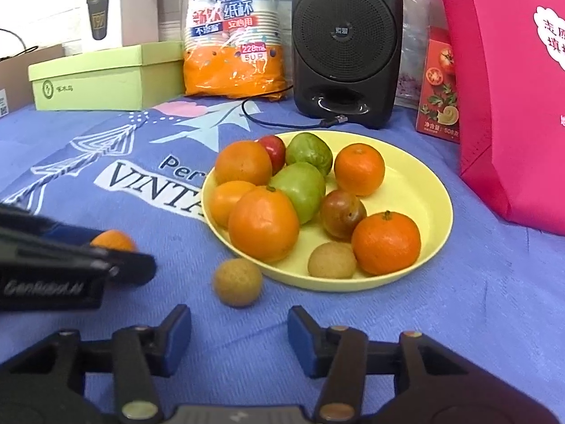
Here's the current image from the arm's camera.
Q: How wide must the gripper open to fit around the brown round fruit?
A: 26mm
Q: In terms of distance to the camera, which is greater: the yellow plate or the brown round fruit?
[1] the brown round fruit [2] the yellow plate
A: [2]
